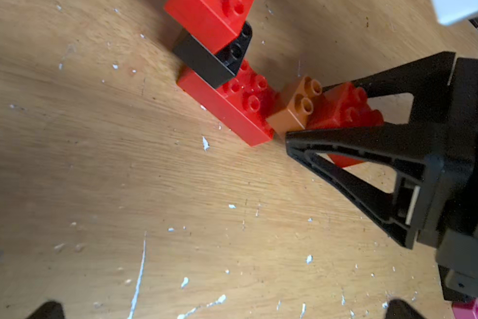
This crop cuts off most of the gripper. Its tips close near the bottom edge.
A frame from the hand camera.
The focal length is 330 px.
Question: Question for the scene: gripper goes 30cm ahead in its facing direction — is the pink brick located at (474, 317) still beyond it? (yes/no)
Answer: no

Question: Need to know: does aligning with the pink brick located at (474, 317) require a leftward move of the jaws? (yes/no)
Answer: no

